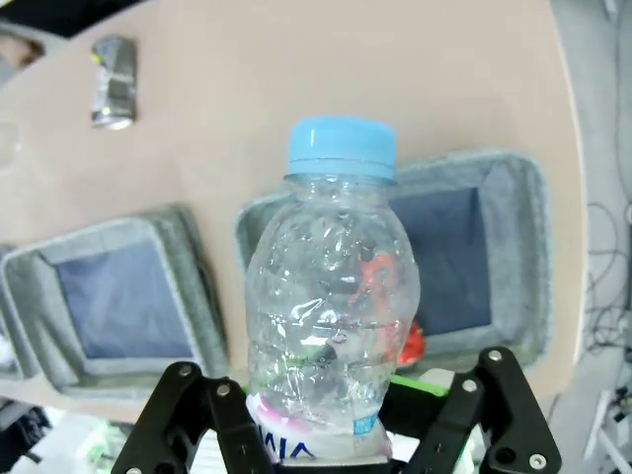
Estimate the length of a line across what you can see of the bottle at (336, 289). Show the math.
Physical size: about 4.9 cm
Endpoints: (245, 291), (419, 288)
Apparent size = sqrt((419 - 245)^2 + (291 - 288)^2) = 174 px
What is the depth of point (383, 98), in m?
0.352
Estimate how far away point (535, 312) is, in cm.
32.6
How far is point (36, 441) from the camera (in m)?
1.718
